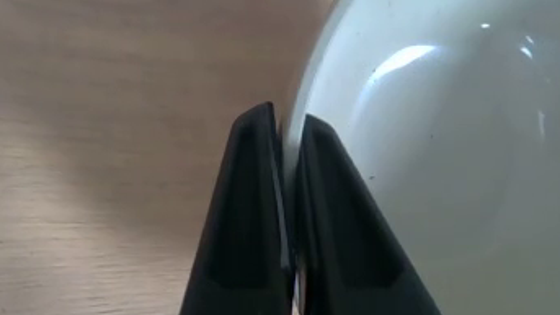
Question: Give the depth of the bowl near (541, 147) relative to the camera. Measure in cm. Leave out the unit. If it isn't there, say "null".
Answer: 16.9

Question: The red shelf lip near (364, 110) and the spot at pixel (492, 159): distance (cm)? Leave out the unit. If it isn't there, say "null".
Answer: null

